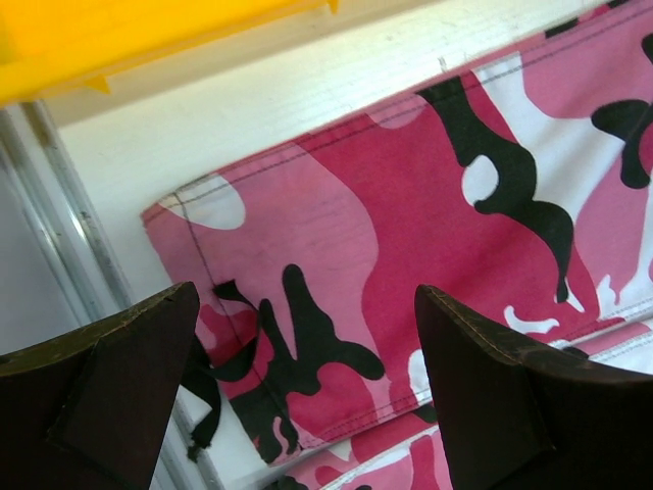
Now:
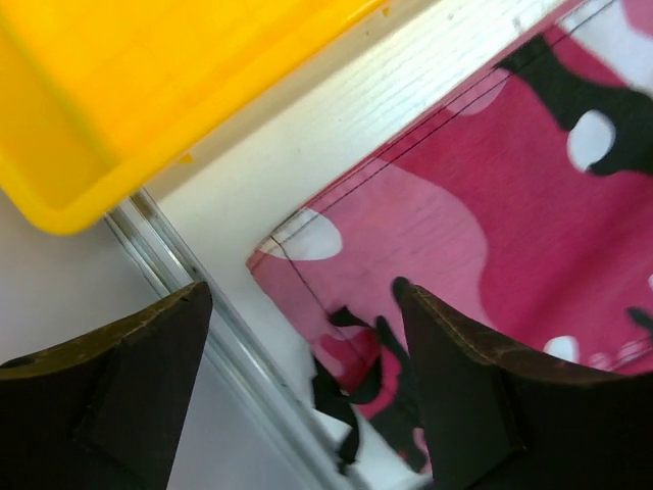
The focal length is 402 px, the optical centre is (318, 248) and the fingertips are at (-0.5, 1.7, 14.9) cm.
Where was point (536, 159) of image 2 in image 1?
[434, 184]
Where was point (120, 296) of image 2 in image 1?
out of view
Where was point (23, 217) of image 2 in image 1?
out of view
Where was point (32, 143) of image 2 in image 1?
out of view
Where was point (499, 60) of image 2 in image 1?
[421, 88]
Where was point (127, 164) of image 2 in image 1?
[27, 63]
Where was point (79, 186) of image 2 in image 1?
out of view
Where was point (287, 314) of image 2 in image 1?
[171, 275]
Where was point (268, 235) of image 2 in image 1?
[172, 191]
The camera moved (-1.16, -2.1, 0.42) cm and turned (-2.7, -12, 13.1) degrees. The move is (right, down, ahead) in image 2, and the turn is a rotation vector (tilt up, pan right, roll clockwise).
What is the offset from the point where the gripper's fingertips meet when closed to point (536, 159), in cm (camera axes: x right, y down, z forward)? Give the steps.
In image 1: (434, 184)
Lens distortion: small
With the camera's turn undone = (434, 184) rotated by (2.7, 12, -13.1) degrees = (511, 121)
Shift in y = 121 - 159 = -38 px
Pixels from centre = 121 - 248 = -127 px
Depth = (focal length · move down - pixels from centre · move ahead) / shift = (402 · (-2.1) - (-127) · 0.42) / (-38) = (-844.2 - (-53.34)) / (-38) = -790.86 / (-38) = 20.8 cm
Right of the camera ≈ 11.4 cm
Down from the camera ≈ -4.7 cm
Offset = (right, down, depth) - fingertips = (11.4, -4.7, 20.8) - (-0.5, 1.7, 14.9) = (11.9, -6.4, 5.9) cm
Would the fingertips close on that exact spot? no
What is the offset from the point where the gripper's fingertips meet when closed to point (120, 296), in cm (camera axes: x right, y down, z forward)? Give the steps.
In image 1: out of view, so can't triangulate
Estimated depth ≈ 24.3 cm
Right of the camera = (x - centre x) · depth / focal length = (120 - 318) · 24.3 / 402 = -12.0 cm
Down from the camera = (y - centre y) · depth / focal length = (296 - 248) · 24.3 / 402 = 2.9 cm
Offset = (right, down, depth) - fingertips = (-12.0, 2.9, 24.3) - (-0.5, 1.7, 14.9) = (-11.5, 1.2, 9.4) cm
Would the fingertips close on that exact spot? no
